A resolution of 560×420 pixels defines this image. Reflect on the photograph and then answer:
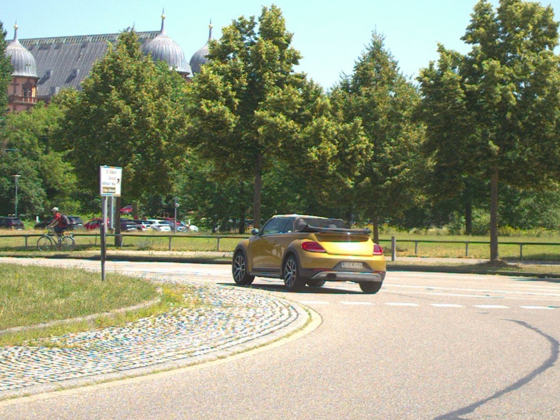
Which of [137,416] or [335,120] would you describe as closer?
[137,416]

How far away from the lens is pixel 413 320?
69.5ft

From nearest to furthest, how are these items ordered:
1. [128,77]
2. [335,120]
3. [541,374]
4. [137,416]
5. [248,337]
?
[137,416], [541,374], [248,337], [335,120], [128,77]

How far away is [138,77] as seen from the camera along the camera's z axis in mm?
69617

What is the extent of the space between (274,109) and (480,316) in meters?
34.2

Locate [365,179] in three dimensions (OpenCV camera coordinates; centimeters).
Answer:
(322, -113, 5891)

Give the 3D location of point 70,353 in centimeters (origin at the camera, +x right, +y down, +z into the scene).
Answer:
(-190, 129, 1417)

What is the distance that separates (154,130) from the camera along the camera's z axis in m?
58.2

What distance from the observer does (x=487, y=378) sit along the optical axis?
14.1 metres

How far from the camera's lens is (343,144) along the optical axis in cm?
5659

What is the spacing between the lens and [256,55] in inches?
2374

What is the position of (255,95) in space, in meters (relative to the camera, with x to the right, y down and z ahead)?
(-0.89, -4.18, 57.44)

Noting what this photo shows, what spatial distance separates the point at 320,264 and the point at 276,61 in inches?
1174

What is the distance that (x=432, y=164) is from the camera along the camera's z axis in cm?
5360

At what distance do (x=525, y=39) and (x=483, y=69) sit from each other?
165 cm

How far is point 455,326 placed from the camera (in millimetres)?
20316

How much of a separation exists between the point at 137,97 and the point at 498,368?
54.7m

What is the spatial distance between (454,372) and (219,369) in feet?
7.09

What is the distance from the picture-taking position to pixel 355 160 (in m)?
58.4

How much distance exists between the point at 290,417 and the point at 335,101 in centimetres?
4734

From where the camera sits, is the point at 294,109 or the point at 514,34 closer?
the point at 514,34

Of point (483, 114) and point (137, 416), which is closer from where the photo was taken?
point (137, 416)

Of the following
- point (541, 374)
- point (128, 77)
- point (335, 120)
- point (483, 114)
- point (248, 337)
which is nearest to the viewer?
point (541, 374)
